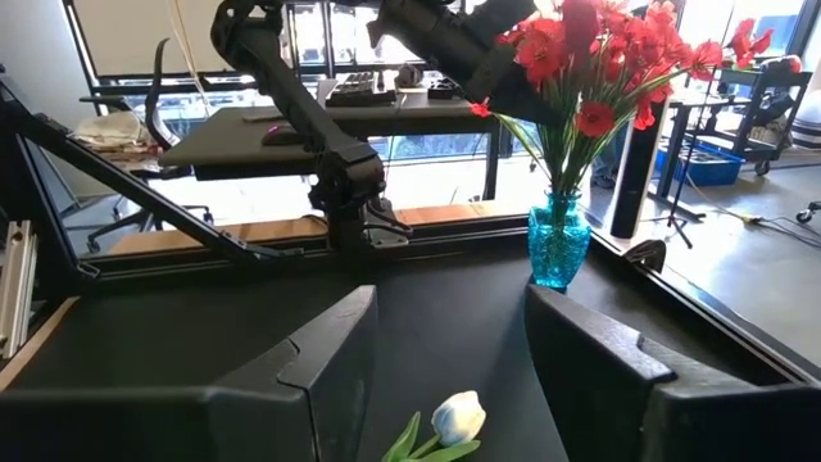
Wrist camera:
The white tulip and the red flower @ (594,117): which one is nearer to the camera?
the white tulip
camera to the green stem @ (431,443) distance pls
334 mm
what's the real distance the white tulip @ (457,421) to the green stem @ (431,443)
30 mm
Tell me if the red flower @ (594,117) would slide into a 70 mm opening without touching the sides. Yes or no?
yes
